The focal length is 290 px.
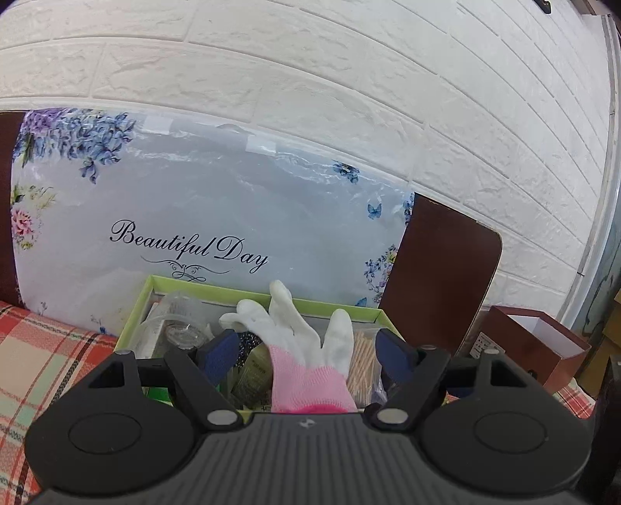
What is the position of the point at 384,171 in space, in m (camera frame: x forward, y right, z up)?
(0.322, 0.093, 0.109)

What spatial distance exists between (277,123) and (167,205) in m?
0.140

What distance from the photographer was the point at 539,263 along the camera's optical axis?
0.473 meters

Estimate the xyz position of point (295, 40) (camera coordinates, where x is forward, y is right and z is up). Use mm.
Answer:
(242, -12, 238)

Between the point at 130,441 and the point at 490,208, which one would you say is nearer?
the point at 130,441

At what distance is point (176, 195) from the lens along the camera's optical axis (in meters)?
0.256

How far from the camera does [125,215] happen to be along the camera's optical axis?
0.811ft

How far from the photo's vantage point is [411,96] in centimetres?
29.3

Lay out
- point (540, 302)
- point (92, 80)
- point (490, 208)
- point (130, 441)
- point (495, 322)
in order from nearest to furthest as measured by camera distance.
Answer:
point (130, 441), point (92, 80), point (490, 208), point (495, 322), point (540, 302)

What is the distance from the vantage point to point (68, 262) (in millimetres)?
244

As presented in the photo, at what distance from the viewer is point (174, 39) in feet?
0.693

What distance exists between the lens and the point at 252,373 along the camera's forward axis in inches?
7.81

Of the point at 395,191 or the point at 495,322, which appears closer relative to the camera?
the point at 395,191

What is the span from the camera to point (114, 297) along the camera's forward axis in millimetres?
276

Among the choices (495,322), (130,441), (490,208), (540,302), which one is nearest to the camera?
(130,441)

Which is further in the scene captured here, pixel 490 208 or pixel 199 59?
pixel 490 208

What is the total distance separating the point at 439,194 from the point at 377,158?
107 millimetres

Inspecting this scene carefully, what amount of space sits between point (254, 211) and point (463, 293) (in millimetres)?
331

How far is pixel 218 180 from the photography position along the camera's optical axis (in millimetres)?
261

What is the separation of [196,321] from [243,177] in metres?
0.153

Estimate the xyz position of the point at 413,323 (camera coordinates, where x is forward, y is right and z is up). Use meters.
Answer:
(0.391, 0.154, -0.088)

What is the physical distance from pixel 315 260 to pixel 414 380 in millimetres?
245

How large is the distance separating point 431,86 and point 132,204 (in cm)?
37.4
